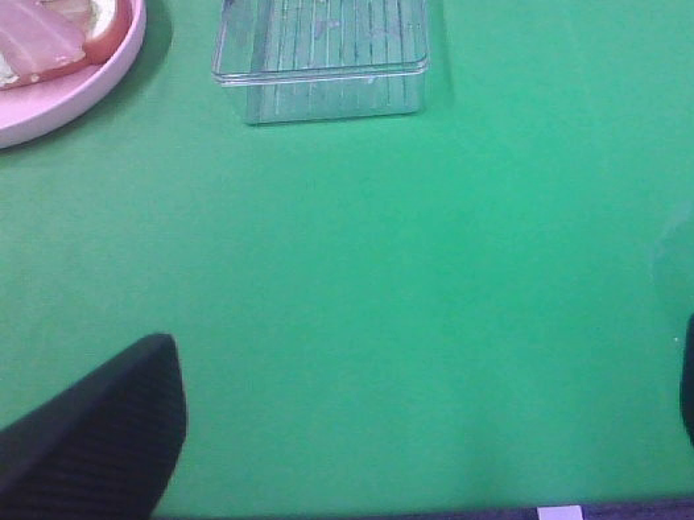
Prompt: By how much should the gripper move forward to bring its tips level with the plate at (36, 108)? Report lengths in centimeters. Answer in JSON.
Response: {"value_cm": 33.4}

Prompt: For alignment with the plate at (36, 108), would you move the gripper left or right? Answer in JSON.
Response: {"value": "left"}

